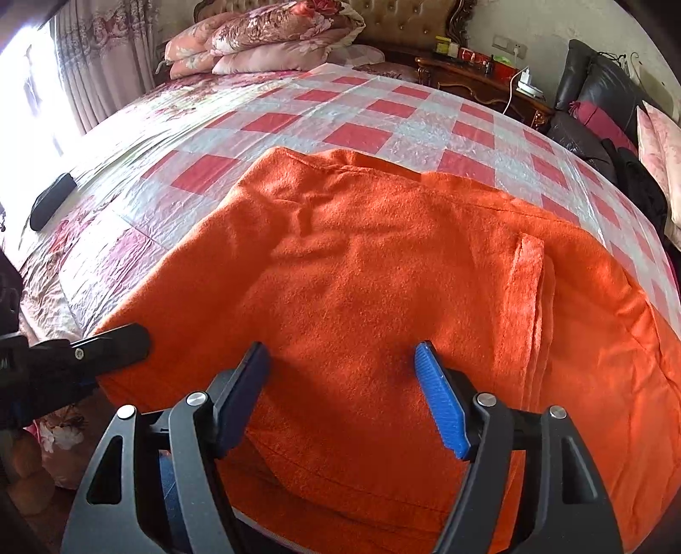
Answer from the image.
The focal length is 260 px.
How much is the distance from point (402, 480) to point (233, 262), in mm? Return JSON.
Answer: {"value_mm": 138}
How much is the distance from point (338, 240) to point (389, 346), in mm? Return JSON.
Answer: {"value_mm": 65}
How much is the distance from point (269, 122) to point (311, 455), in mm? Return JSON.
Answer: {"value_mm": 324}
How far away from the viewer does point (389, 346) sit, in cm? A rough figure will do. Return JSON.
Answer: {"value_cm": 12}
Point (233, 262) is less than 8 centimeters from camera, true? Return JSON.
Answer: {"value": false}
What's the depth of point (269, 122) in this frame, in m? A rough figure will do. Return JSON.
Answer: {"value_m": 0.26}
